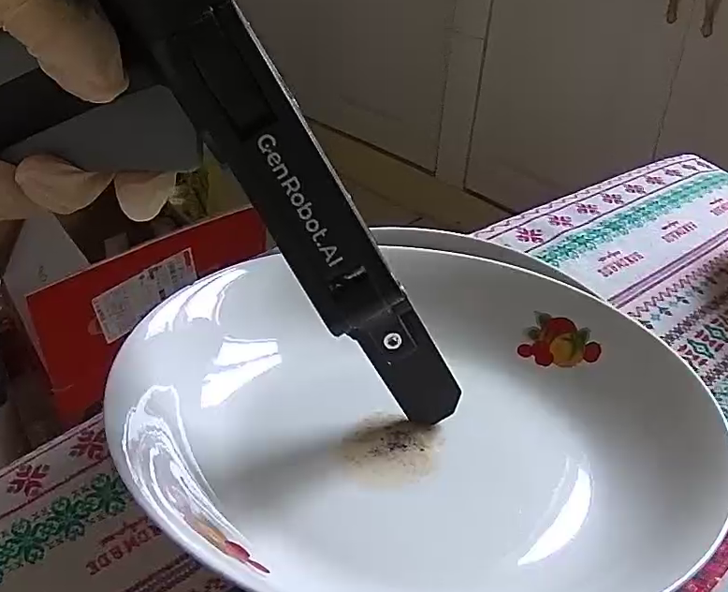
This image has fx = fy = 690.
[request] Could you check if the spot at x=575, y=329 is closer to the camera than 100 mm? True or false?
[reply] False.
[request] Does the spot at x=614, y=296 lie beyond 200 mm of the camera? True or false?
[reply] True.
[request] Of the two, the spot at x=714, y=190 and the spot at x=202, y=196, which one is farther back?
[reply] The spot at x=202, y=196.
[request] How distant is the spot at x=560, y=26 from the spot at x=445, y=51?
[reply] Approx. 265 mm.
[request] Estimate the distance that separates the spot at x=202, y=196 and the spot at x=614, y=296.
[reply] Approx. 990 mm.
[request] Is the camera more than 2300 mm away from the spot at x=560, y=26? True or false?
[reply] False.
